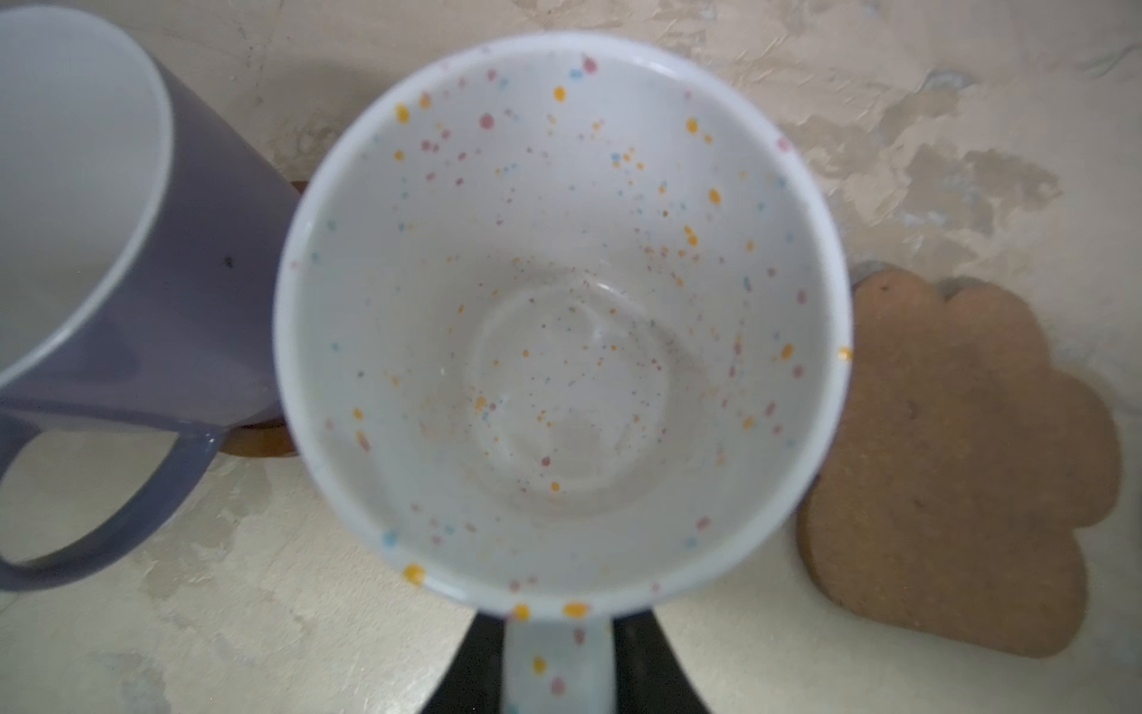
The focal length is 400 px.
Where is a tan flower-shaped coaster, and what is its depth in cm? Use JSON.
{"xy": [973, 462], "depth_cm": 14.3}
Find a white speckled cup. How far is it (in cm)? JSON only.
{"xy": [589, 150], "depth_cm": 8.7}
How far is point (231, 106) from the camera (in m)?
0.200
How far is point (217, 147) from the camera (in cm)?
9.3
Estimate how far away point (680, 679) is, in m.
0.060
